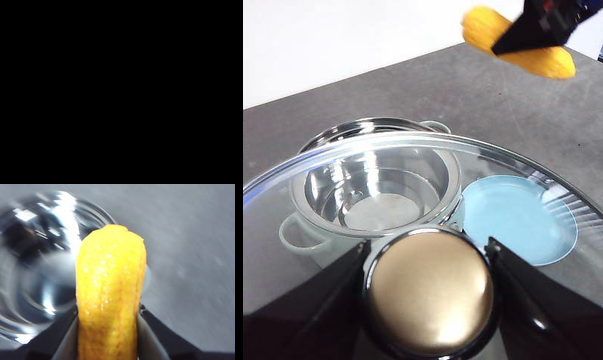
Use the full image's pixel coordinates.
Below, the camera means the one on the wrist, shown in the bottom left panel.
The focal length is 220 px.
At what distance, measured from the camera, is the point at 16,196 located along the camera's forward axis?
528 mm

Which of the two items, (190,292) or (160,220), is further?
(160,220)

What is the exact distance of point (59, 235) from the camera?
411mm

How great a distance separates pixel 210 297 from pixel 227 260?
3.87 inches

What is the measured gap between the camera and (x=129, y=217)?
1.705ft

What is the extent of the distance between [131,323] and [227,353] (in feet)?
0.17

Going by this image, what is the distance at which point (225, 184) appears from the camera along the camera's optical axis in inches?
22.51

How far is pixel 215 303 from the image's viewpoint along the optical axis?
45.1 centimetres

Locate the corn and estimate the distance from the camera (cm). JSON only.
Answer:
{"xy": [110, 311], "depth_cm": 9.9}

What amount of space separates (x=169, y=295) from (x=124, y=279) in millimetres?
369

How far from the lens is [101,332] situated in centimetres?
10.1

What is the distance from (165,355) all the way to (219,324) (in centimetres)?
40.2

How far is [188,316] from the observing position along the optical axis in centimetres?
43.8

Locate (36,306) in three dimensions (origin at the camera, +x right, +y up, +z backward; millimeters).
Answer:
(-142, -61, -384)

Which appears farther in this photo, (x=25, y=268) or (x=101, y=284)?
(x=25, y=268)

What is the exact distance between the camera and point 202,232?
514mm

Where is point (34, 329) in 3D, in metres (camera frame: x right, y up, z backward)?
(-0.108, -0.075, -0.284)
